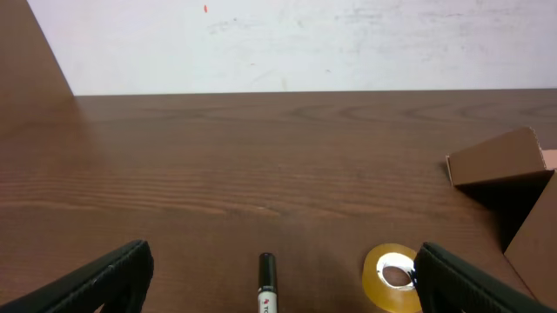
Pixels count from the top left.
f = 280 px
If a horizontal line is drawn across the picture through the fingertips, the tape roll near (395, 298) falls below it.
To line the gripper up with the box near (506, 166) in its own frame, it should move 202 millimetres to the right and 45 millimetres down.
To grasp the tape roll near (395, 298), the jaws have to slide right.
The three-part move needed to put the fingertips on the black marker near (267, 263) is 11 millimetres to the left, 126 millimetres down and 115 millimetres forward.
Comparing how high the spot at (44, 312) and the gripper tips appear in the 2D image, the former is lower.
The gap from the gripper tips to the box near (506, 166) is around 256 millimetres.
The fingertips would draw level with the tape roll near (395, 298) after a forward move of 77 millimetres.
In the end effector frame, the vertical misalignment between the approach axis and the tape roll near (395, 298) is 122 millimetres down.
